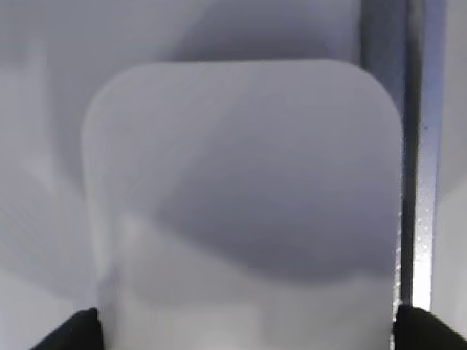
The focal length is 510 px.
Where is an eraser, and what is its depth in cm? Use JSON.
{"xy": [243, 272], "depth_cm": 10.6}
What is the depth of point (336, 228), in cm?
10.3
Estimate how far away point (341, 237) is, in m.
0.104
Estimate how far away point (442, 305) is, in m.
0.153
